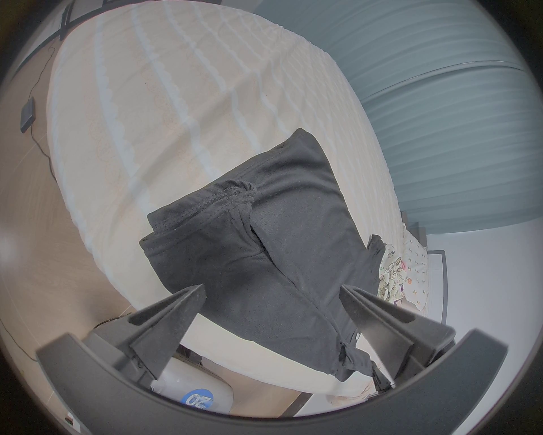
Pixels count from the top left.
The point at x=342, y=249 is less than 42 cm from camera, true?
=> yes
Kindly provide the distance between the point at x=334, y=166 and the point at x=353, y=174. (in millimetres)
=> about 119 mm
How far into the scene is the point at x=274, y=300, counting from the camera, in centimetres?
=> about 17.2 cm
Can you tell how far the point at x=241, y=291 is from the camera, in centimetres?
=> about 14.7 cm
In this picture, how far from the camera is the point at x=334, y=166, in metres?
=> about 0.325 m
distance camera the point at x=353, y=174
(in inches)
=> about 15.6 in
